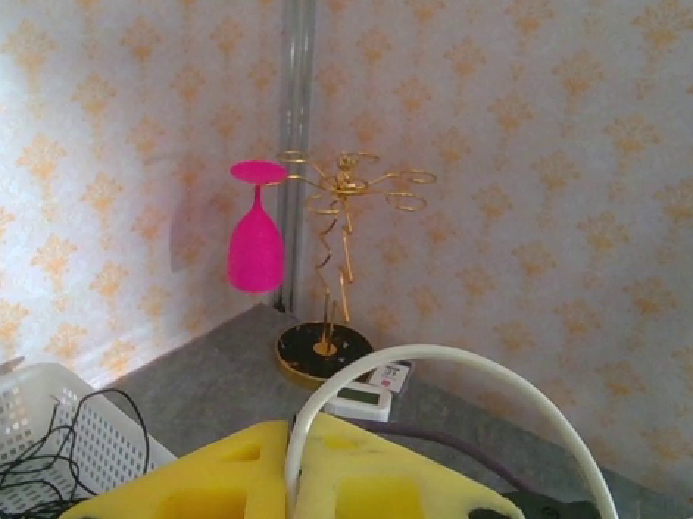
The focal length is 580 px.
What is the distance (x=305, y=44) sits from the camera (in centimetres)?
87.4

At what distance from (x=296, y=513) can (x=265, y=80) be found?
2.860ft

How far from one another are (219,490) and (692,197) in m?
0.73

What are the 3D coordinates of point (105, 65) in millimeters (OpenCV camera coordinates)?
(-284, -228, 646)

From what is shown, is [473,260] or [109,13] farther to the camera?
[473,260]

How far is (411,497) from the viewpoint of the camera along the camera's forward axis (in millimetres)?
71

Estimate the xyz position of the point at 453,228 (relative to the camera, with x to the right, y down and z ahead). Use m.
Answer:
(0.154, -0.046, 0.853)

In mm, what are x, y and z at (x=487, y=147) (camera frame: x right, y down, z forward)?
(187, -150, 785)

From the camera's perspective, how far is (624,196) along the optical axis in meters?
0.71

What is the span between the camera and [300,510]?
65mm

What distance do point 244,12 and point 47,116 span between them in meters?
0.33

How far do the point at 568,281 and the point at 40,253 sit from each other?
66.6 centimetres

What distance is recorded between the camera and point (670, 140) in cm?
66.6

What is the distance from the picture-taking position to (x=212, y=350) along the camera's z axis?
0.91m

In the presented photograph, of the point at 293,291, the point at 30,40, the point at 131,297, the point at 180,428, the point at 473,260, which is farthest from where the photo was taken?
the point at 293,291

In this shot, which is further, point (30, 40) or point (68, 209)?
point (68, 209)

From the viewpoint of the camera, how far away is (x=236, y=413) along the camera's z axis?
0.79m

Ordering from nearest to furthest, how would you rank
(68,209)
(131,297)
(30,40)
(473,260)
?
(30,40) → (68,209) → (131,297) → (473,260)

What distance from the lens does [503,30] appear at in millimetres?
722

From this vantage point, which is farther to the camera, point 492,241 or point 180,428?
point 492,241

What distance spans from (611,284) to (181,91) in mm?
606

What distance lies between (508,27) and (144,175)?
50.2cm

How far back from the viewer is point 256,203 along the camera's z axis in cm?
77.8
